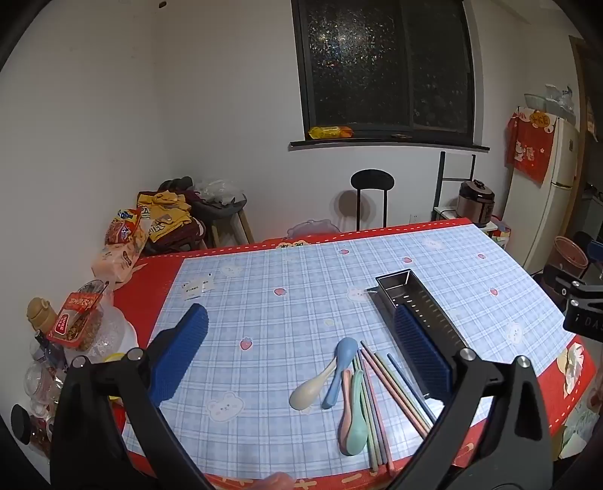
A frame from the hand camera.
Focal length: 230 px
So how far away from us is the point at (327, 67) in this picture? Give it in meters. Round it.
1.12m.
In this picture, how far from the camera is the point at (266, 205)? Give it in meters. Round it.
1.43m.
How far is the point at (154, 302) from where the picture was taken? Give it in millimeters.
524mm.
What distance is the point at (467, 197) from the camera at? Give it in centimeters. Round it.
122cm.
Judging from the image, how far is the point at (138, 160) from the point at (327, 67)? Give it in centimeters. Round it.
118cm.
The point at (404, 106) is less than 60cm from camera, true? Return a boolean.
False
